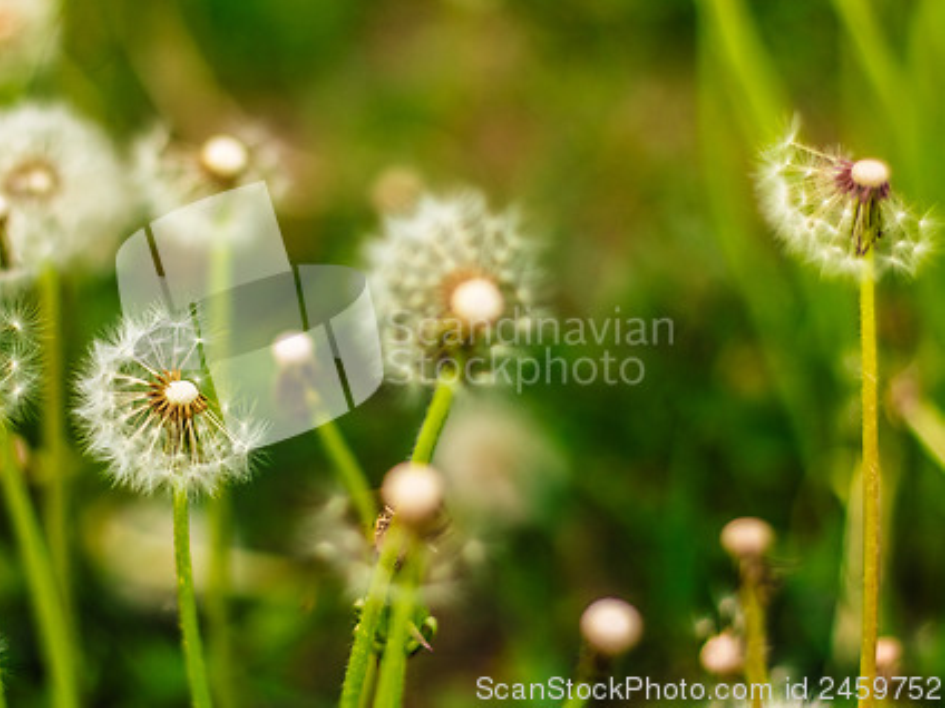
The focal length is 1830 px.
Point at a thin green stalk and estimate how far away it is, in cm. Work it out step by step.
Pixel: (56, 439)
Edge pixels: (47, 266), (70, 613)
Span in pixels = sqrt((70 - 47)^2 + (613 - 266)^2) = 348 px
True span: about 7.8 cm
Depth = focal length * true span / span in pixels = 1830 * 7.8 / 348 = 41.0 cm
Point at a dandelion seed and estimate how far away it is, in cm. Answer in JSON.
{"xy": [36, 185], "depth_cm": 42.8}
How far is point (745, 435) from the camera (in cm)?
49.1
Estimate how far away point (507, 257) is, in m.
0.38
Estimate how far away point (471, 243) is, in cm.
39.2
